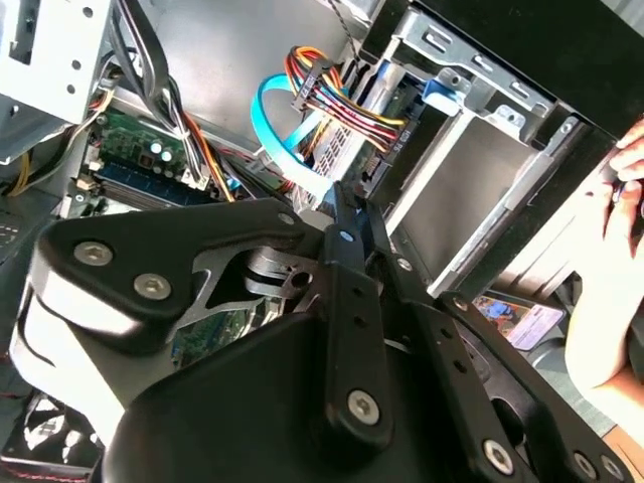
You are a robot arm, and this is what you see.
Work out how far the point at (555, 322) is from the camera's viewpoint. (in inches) Approximately 19.5 in.
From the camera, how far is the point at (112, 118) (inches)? Approximately 11.9 in.
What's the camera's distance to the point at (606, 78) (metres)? Approximately 0.168 m.
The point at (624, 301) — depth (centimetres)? Approximately 43.0 cm.
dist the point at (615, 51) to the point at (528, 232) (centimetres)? Approximately 8.7 cm.
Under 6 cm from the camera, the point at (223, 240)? No.
